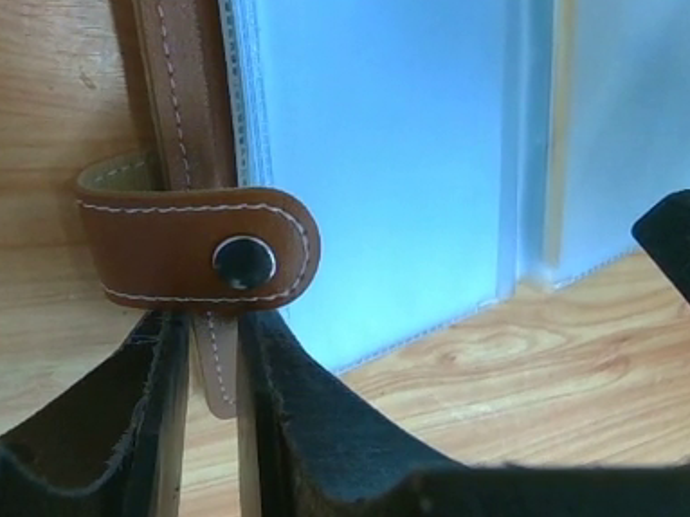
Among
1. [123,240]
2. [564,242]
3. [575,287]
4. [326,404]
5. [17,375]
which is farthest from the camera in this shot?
[575,287]

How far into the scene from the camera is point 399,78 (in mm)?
138

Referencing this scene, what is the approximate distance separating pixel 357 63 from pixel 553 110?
0.168 feet

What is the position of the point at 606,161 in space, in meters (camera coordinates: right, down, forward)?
(0.056, -0.022, 0.180)

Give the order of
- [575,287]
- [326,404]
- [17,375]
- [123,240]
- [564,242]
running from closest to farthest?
[326,404] → [123,240] → [17,375] → [564,242] → [575,287]

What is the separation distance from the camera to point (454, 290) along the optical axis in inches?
6.78

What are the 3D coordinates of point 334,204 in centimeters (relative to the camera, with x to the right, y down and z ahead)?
(-0.2, -1.0, 14.3)

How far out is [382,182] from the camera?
147mm

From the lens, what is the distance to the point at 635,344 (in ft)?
0.823

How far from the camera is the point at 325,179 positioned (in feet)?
0.456

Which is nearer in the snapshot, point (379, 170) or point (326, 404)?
point (326, 404)

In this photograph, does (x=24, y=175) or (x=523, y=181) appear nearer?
(x=24, y=175)

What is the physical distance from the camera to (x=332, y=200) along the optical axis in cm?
14.2

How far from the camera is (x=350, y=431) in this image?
0.275 feet

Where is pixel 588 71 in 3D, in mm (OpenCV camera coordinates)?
(48, -38, 164)

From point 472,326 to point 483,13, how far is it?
8.7 centimetres

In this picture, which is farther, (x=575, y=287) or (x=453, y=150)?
(x=575, y=287)

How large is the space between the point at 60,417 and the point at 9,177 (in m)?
0.053

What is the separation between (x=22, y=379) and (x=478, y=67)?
0.102 m

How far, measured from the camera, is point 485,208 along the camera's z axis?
166mm

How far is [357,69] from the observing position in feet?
0.433
